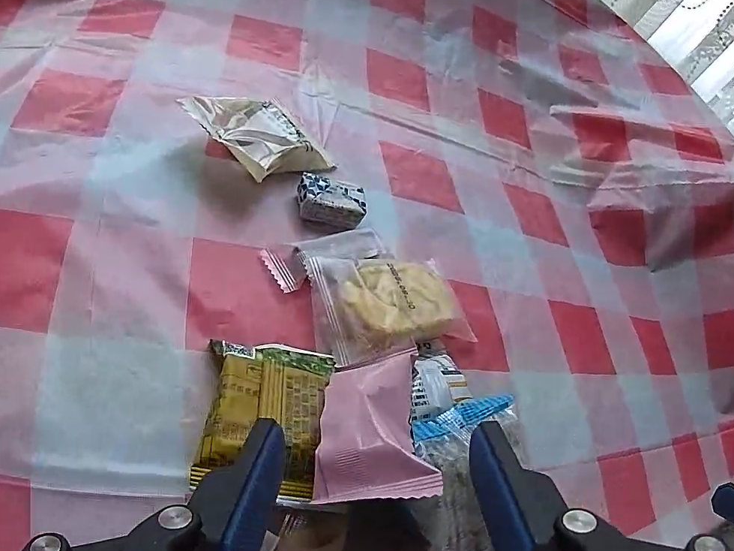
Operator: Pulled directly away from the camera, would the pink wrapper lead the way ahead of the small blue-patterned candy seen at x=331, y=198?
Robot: No
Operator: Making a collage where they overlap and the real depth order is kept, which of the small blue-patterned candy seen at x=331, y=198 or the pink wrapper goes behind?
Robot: The small blue-patterned candy
